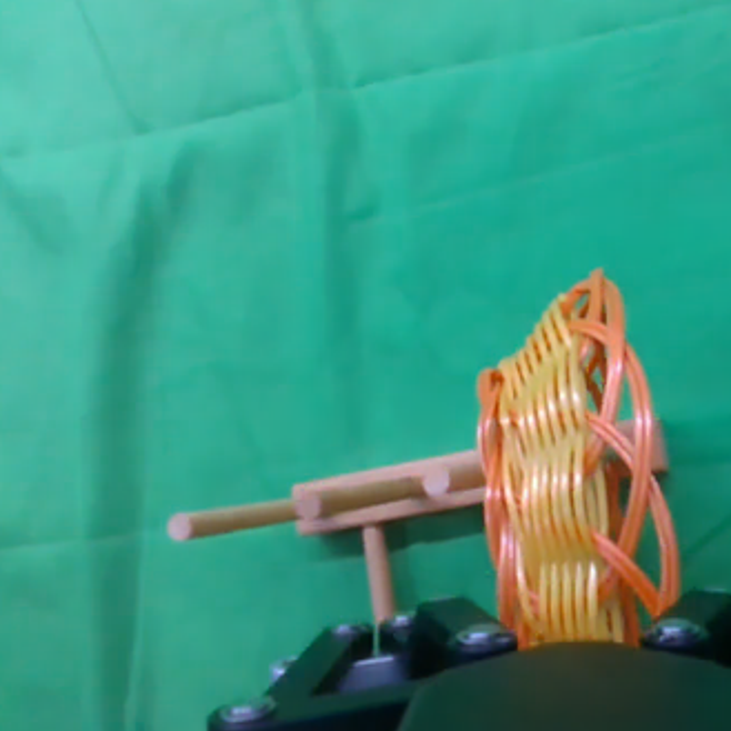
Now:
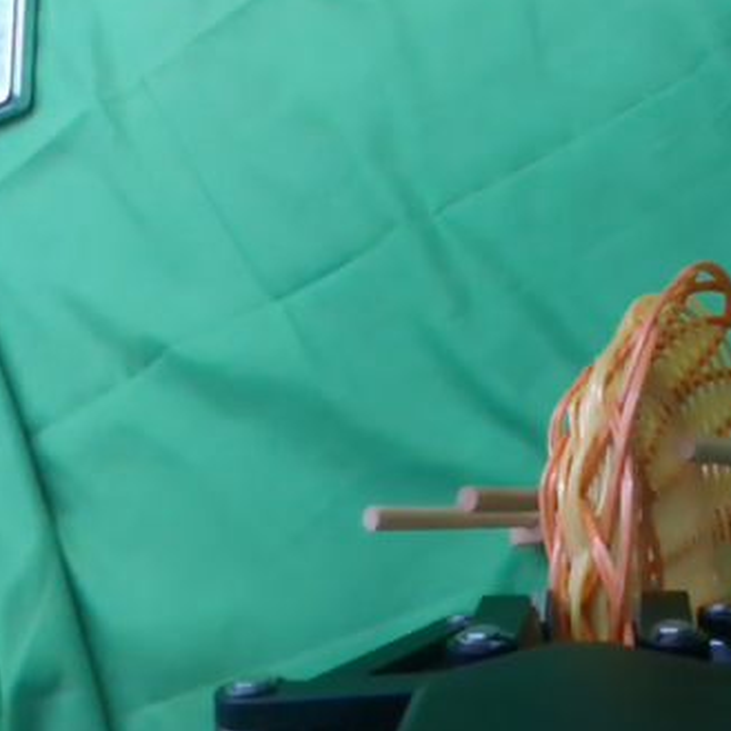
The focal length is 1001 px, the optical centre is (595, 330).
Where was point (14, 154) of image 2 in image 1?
out of view
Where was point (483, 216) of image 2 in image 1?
[415, 105]
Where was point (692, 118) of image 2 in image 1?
[675, 64]
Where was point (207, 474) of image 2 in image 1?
[25, 315]
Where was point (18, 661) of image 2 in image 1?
out of view
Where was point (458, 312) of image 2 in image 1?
[368, 206]
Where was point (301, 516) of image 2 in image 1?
[139, 388]
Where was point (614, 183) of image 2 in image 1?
[574, 110]
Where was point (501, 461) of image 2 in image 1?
[390, 379]
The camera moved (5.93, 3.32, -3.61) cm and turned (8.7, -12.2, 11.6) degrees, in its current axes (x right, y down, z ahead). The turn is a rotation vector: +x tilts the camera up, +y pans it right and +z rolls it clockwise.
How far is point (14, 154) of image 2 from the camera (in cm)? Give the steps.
In image 1: out of view, so can't triangulate
Estimated depth ≈ 67.1 cm
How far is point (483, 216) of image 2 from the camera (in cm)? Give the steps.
In image 1: (415, 105)
Lens distortion: small
With the camera's turn undone = (415, 105) rotated by (-8.7, 12.2, -11.6) degrees = (606, 281)
Disparity in x = 606 - 483 = 123 px
Pixels from centre = 606 - 595 = 11 px
Depth = (focal length * move right - pixels from centre * move ahead) / disparity = (1001 * 5.93 - 11 * (-3.61)) / 123 = (5935.93 - (-39.71)) / 123 = 5975.64 / 123 = 48.6 cm
